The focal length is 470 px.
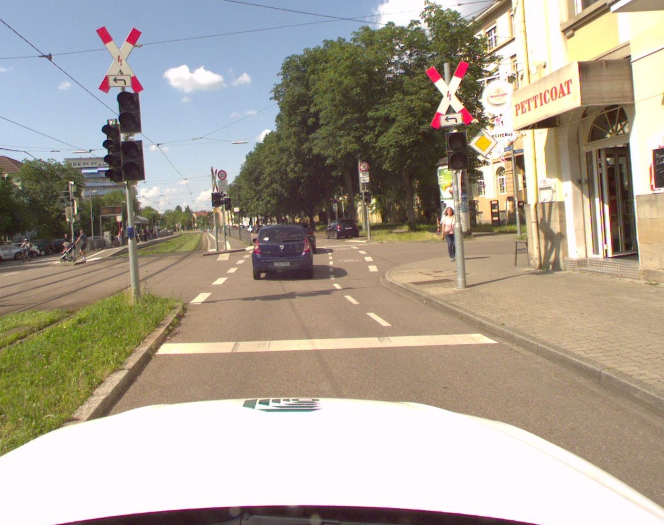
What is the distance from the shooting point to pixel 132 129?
8145mm

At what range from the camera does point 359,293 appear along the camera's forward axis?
1030 cm

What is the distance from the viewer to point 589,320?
21.5 ft

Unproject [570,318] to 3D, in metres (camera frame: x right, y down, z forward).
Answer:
(3.09, 0.70, 6.77)

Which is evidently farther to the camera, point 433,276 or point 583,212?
point 433,276

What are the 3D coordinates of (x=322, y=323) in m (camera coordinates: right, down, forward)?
(-0.20, 0.91, 7.32)

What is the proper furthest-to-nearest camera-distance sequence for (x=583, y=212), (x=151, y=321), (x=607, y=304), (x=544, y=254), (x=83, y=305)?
(x=544, y=254) → (x=583, y=212) → (x=83, y=305) → (x=607, y=304) → (x=151, y=321)

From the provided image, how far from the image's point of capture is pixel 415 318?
7665 mm

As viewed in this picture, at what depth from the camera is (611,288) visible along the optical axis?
8.33 meters

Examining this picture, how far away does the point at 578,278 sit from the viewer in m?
9.50

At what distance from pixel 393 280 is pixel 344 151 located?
59.1 ft

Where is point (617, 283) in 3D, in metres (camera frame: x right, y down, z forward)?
(4.77, 0.31, 8.74)

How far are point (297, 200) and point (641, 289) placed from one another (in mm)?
48850

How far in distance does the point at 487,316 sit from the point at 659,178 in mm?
3799

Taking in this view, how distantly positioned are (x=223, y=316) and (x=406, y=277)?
18.4 ft

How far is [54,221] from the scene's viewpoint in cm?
6055

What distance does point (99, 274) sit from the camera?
16.3 metres

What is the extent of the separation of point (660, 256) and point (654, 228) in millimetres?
460

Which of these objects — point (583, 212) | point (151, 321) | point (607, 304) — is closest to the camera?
point (151, 321)

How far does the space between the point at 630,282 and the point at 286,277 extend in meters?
7.79

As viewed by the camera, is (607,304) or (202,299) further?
(202,299)

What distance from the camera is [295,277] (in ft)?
43.4

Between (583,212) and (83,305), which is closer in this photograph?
(83,305)
